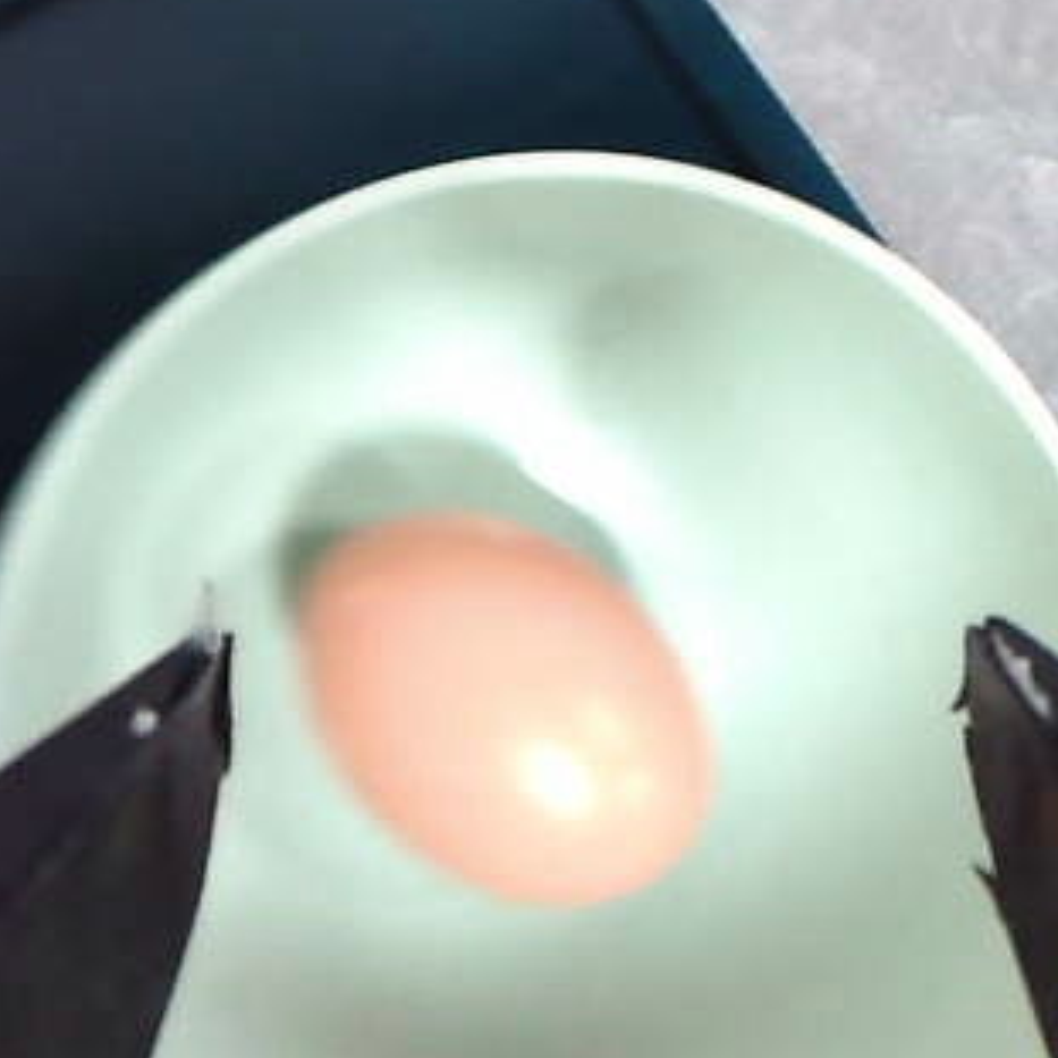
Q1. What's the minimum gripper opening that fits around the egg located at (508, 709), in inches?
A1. I'd estimate 1.9 in.

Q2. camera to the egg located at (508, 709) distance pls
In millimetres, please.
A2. 211 mm or so.

